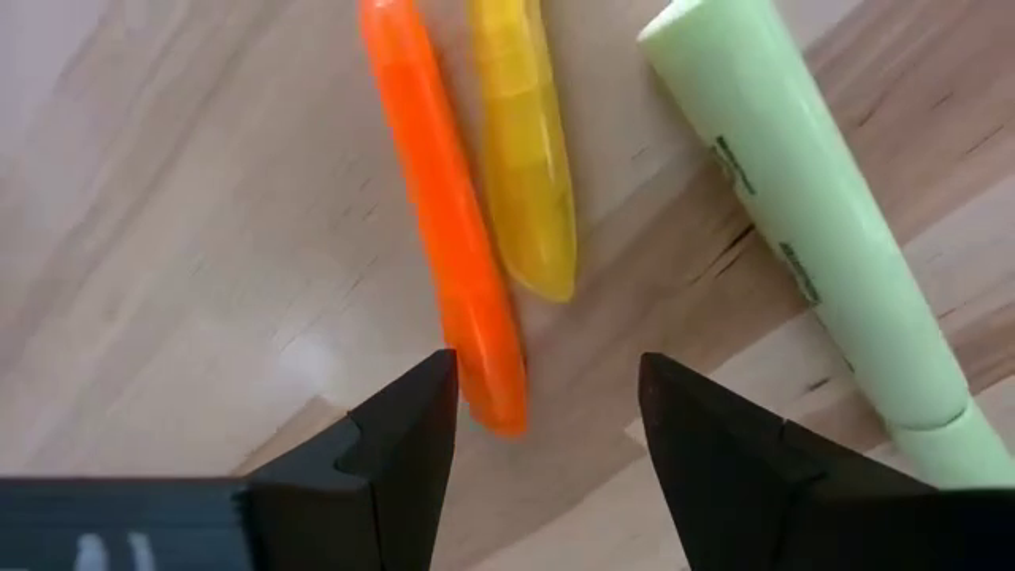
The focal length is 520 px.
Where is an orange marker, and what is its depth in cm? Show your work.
Location: (481, 333)
Edge pixels: (419, 223), (478, 206)
Apparent size = √((478 - 419)² + (223 - 206)²) = 61 px
Real size ≈ 1.2 cm
Distance = focal length × real size / apparent size = 520 × 1.2 / 61 = 10.2 cm
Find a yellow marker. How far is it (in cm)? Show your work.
Location: (527, 176)
Edge pixels: (483, 154), (563, 146)
Apparent size = √((563 - 483)² + (154 - 146)²) = 80 px
Real size ≈ 1.4 cm
Distance = focal length × real size / apparent size = 520 × 1.4 / 80 = 9.1 cm
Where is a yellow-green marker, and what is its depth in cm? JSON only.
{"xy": [717, 42], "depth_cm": 7.6}
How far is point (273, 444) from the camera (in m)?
0.13
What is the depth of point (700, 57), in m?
0.08
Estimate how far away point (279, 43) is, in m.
0.09
